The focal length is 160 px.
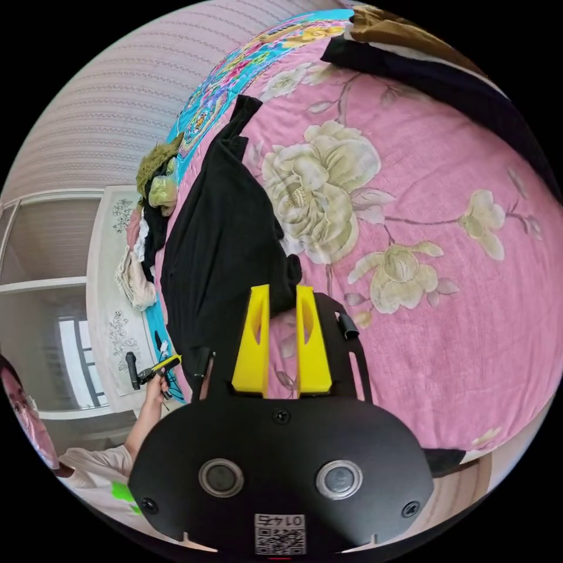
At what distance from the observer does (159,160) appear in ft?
1.219

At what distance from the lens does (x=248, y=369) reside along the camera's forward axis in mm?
64

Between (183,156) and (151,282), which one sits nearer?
(183,156)

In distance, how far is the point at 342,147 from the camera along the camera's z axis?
115 mm

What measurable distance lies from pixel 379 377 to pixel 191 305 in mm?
327

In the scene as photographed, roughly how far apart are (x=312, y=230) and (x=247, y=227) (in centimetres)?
8.9

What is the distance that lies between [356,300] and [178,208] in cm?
50.4

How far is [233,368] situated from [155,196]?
53.2cm

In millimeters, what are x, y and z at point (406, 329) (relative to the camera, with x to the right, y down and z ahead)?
(94, 32, 98)

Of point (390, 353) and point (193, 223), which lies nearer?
point (390, 353)

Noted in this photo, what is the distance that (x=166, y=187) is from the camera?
13.84 inches

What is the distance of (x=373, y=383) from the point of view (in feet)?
0.374

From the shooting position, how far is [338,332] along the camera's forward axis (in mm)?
80

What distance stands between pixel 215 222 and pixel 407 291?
259 millimetres

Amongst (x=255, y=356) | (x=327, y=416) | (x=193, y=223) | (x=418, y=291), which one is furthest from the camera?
(x=193, y=223)

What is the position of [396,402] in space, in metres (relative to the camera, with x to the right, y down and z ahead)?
(0.101, 0.098, 0.099)

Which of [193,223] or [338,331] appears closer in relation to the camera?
[338,331]

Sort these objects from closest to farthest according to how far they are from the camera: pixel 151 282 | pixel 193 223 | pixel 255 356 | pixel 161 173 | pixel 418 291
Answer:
pixel 255 356 → pixel 418 291 → pixel 193 223 → pixel 161 173 → pixel 151 282

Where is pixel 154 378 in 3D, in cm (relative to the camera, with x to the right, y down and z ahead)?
(-38.1, 27.8, 36.8)

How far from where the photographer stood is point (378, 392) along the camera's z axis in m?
0.110

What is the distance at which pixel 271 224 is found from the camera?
0.179 metres

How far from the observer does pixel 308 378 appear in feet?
0.198

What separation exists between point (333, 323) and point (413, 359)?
0.081 metres
